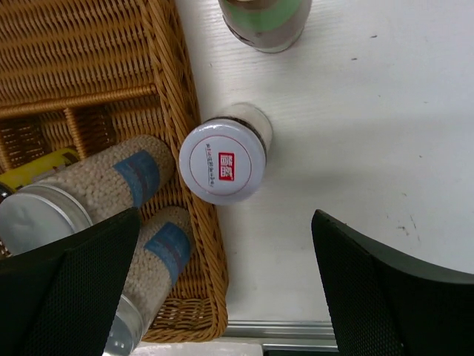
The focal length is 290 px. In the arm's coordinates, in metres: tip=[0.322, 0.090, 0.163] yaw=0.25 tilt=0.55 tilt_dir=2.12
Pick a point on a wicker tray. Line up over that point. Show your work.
Wicker tray: at (96, 74)
Going straight down, the gripper lands at: (243, 176)
Offset right in the picture ~ -0.163 m
Offset up in the picture ~ 0.065 m
Picture right, in the arm's axes = (cos(yaw), sin(yaw)) = (cos(0.25), sin(0.25)) = (0.969, 0.247)
Picture up, in the arm's axes = (-sin(yaw), cos(yaw)) = (-0.247, 0.969)
Move = offset right * picture right + offset up * picture up = -0.163 * (0.969, 0.247) + 0.065 * (-0.247, 0.969) = (-0.174, 0.023) m
Goal = tip + move = (0.322, 0.090) + (-0.174, 0.023) = (0.148, 0.113) m
Length of the move = sqrt((-0.174)**2 + 0.023**2) = 0.176 m
Already lined up (within 0.02 m)? 0.176 >= 0.02, so no
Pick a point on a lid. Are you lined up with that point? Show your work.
Lid: at (223, 159)
Going straight down, the gripper lands at: (243, 176)
Offset right in the picture ~ -0.014 m
Offset up in the picture ~ 0.011 m
Picture right, in the arm's axes = (cos(yaw), sin(yaw)) = (cos(0.25), sin(0.25)) = (0.969, 0.247)
Picture up, in the arm's axes = (-sin(yaw), cos(yaw)) = (-0.247, 0.969)
Move = offset right * picture right + offset up * picture up = -0.014 * (0.969, 0.247) + 0.011 * (-0.247, 0.969) = (-0.016, 0.007) m
Goal = tip + move = (0.322, 0.090) + (-0.016, 0.007) = (0.306, 0.097) m
Length of the move = sqrt((-0.016)**2 + 0.007**2) = 0.017 m
Lined up (within 0.02 m)? 0.017 < 0.02, so yes
